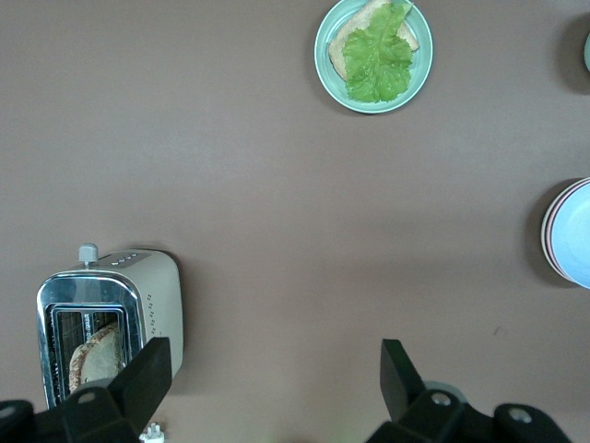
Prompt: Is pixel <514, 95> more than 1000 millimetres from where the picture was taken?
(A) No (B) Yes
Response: A

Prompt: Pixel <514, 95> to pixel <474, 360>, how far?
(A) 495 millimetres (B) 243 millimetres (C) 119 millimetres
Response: A

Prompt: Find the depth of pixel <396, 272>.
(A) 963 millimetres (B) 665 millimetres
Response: B

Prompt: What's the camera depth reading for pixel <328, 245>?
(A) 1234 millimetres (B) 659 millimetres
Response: B

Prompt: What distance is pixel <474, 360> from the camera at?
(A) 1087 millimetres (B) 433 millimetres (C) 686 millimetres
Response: C

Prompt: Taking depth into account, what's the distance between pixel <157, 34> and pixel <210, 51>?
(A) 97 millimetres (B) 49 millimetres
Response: A

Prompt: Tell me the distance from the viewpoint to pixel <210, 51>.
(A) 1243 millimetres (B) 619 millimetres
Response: B

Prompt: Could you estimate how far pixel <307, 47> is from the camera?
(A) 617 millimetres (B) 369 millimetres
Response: A

